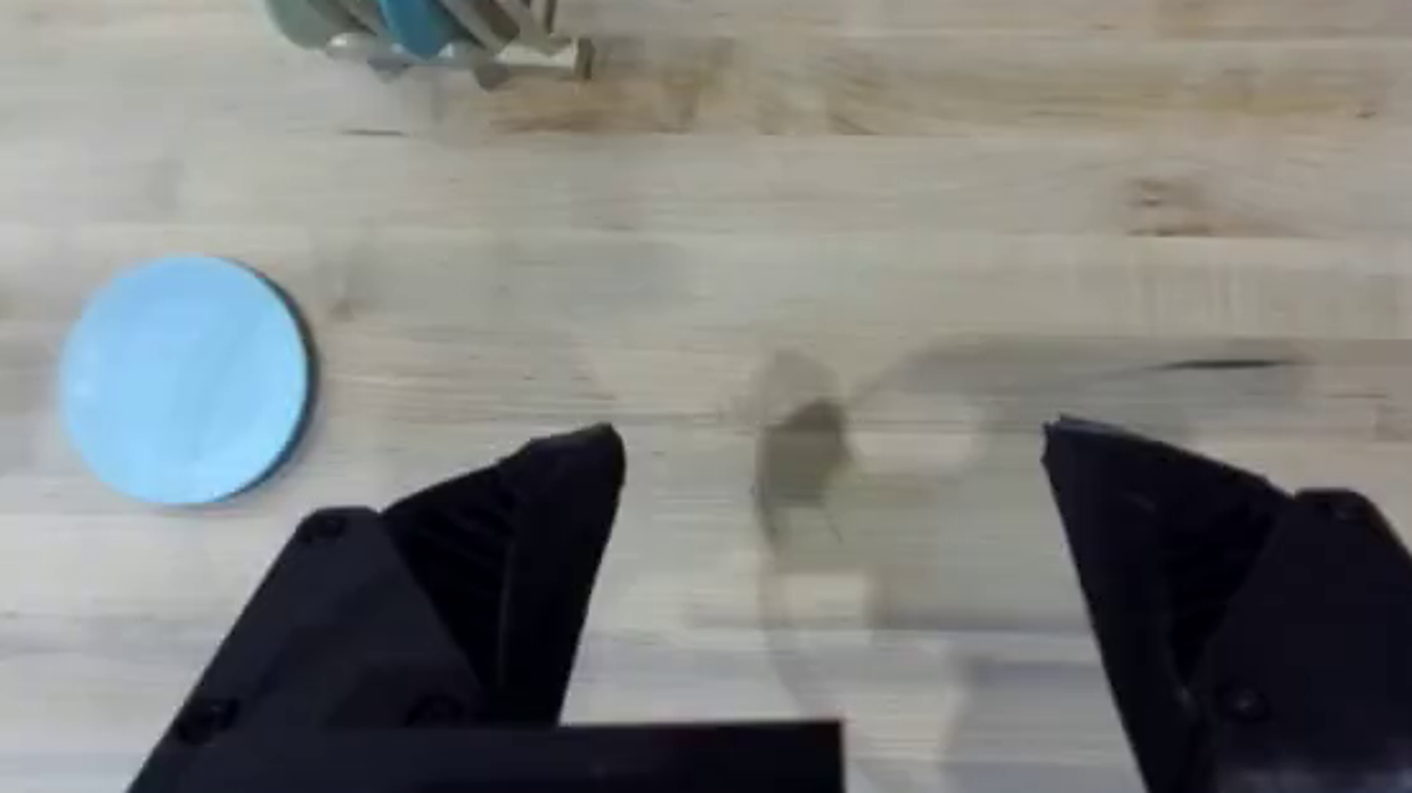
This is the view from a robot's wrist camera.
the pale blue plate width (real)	0.12 meters.
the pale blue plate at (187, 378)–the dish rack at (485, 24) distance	0.22 meters.
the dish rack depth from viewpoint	0.40 meters.
